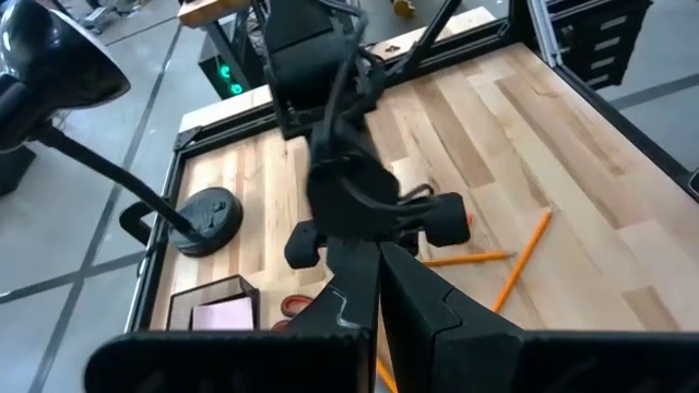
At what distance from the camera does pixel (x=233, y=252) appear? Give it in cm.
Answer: 56.1 cm.
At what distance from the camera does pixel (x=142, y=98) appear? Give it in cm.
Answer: 317.8 cm.
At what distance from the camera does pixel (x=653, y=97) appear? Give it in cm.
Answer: 164.0 cm.
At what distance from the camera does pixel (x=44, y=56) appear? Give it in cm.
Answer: 37.5 cm.
